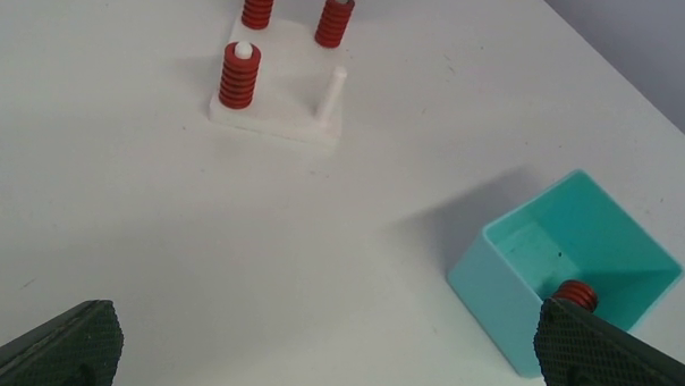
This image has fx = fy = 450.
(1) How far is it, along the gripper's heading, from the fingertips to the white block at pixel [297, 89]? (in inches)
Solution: Approx. 13.6 in
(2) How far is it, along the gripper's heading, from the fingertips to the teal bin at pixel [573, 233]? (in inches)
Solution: Approx. 10.2 in
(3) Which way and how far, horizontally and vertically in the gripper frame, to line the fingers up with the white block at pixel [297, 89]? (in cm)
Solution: 2.3 cm left, 4.1 cm down
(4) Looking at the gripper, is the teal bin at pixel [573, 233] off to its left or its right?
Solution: Right
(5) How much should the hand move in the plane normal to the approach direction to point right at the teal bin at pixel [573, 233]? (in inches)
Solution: 8.8 in right, 5.8 in down
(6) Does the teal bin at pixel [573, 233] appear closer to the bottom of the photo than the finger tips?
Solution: No
